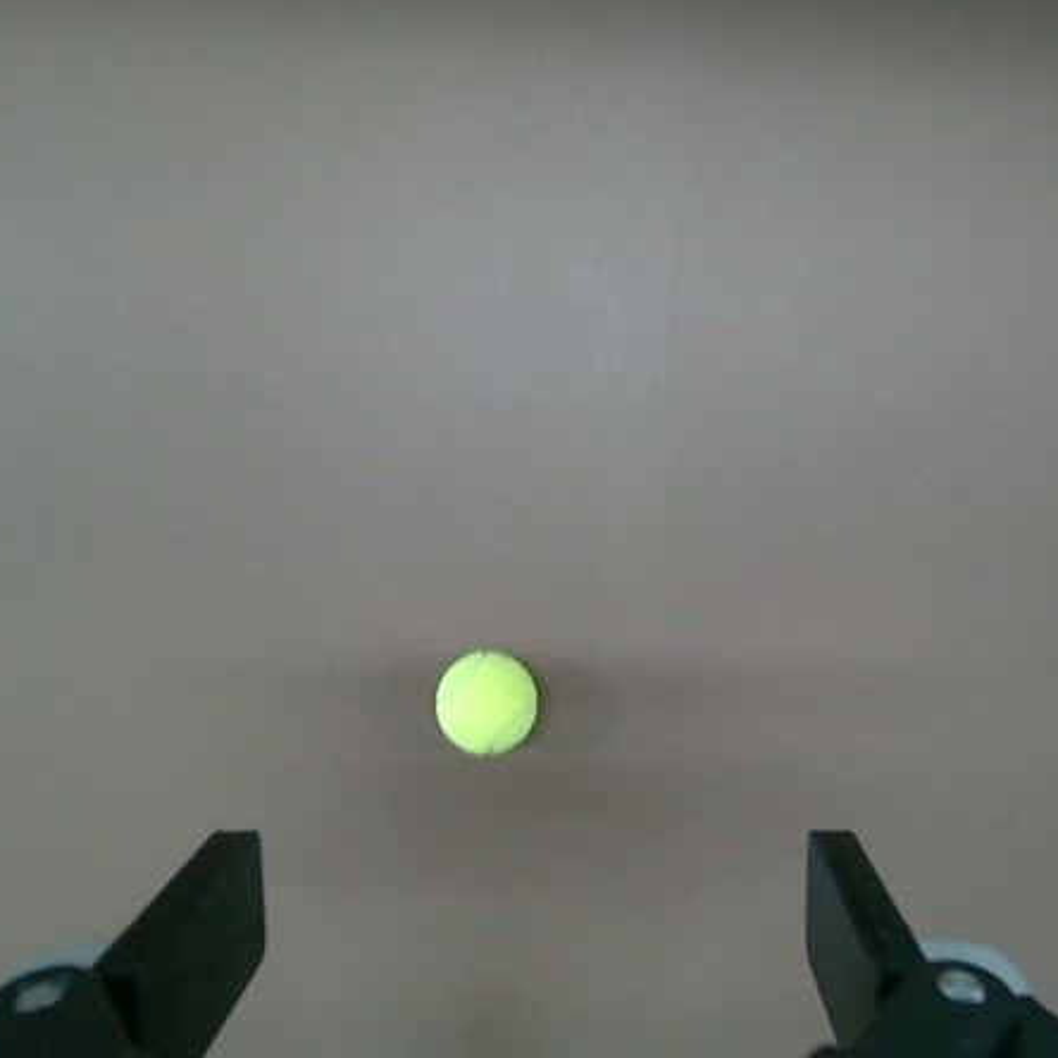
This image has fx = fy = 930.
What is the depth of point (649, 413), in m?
0.627
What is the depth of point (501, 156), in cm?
61.6
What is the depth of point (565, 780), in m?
0.644
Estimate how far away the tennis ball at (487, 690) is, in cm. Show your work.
Physical span ≈ 6.7 cm
Edge pixels: (487, 651), (487, 756)
Span in pixels = 756 − 651 = 105 px
Depth = focal length × physical span ÷ span in pixels = 930 × 6.7 ÷ 105 = 59.3 cm
